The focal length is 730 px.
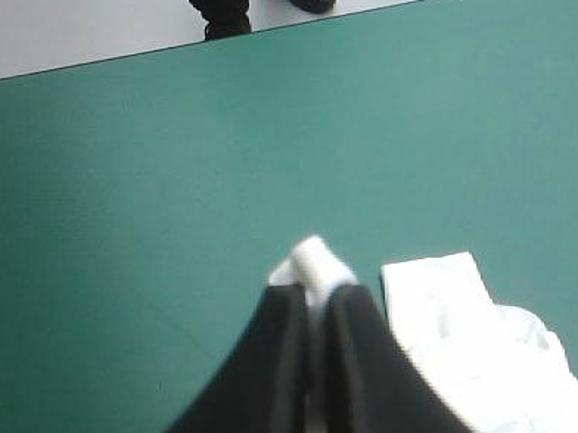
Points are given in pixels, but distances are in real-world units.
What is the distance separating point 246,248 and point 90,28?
1.522 metres

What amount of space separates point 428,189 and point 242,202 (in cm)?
14.6

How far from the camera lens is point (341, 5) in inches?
74.97

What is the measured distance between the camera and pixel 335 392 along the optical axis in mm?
100

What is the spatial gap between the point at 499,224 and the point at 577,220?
0.203 ft

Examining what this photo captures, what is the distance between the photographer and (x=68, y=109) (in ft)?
2.001

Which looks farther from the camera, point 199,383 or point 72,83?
point 72,83

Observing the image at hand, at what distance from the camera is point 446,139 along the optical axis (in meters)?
0.602

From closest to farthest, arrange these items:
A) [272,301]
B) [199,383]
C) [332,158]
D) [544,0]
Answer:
[272,301] < [199,383] < [332,158] < [544,0]

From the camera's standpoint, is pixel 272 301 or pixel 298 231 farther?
pixel 298 231

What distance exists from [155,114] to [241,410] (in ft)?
1.803

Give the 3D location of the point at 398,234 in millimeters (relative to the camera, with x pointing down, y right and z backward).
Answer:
(14, 82, -547)

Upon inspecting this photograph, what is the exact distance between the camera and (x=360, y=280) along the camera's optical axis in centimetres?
52.4

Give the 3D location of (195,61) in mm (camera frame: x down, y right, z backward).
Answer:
(-140, -84, -648)

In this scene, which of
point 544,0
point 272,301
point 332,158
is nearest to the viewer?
point 272,301

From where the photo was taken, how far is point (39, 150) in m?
0.585

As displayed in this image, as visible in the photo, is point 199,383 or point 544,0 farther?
point 544,0

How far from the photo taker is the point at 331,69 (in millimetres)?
646

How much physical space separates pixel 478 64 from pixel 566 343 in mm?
274

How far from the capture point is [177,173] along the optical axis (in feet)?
1.889

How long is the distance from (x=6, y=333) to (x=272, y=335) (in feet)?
1.450

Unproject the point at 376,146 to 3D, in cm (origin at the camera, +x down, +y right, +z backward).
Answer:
(-5.8, 7.2, -59.6)

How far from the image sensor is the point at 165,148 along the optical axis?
59.0cm
